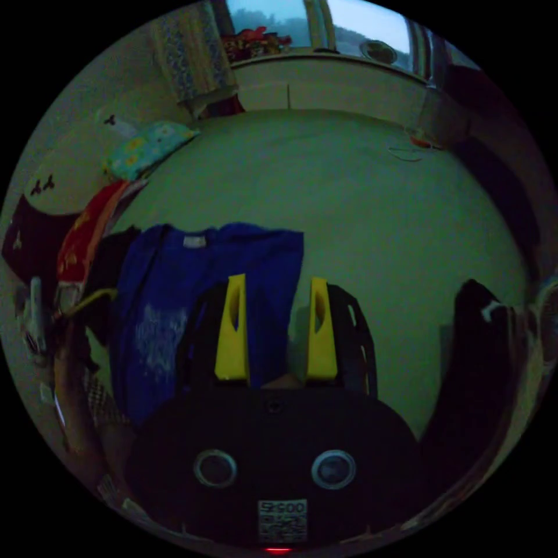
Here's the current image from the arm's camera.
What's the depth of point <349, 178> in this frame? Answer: That's 67.8 cm.
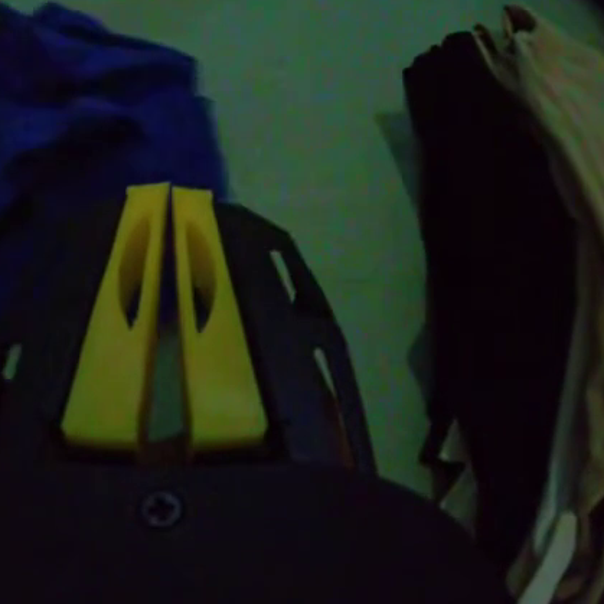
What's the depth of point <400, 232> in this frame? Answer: That's 61.2 cm.
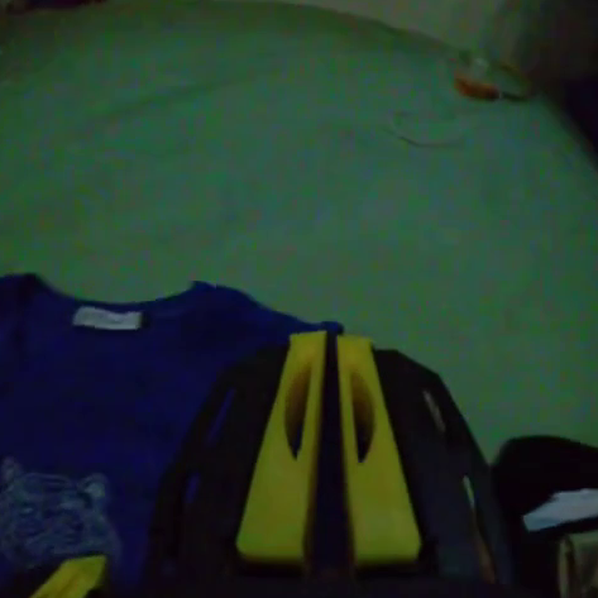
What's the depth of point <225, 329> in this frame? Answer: That's 60.2 cm.
